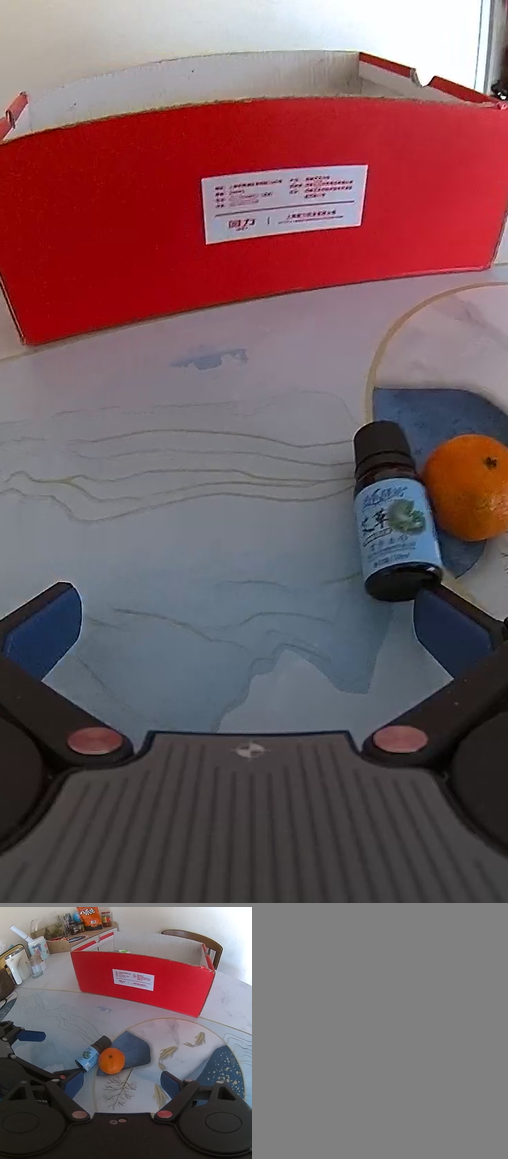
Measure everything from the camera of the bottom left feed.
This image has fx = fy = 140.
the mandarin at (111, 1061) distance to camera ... 0.186 m
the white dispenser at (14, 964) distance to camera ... 0.365 m
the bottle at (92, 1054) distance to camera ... 0.199 m
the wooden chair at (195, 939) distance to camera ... 0.779 m
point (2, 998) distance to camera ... 0.385 m
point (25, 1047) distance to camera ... 0.241 m
